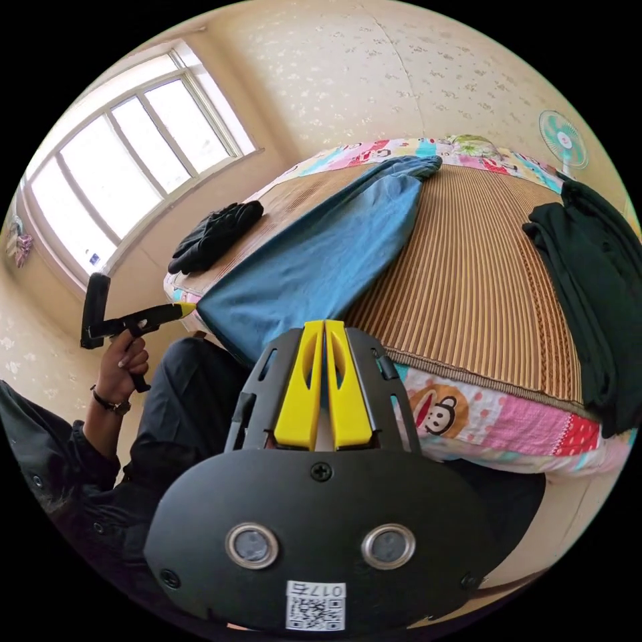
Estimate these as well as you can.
closer one (the spot at <227, 233>, the spot at <181, 453>)	The spot at <181, 453>.
distance camera to the spot at <191, 256>	40.3 cm.
farther from lens, the spot at <438, 241> or the spot at <380, 186>	The spot at <380, 186>.
more remote of the spot at <398, 304> and the spot at <285, 236>	The spot at <285, 236>.
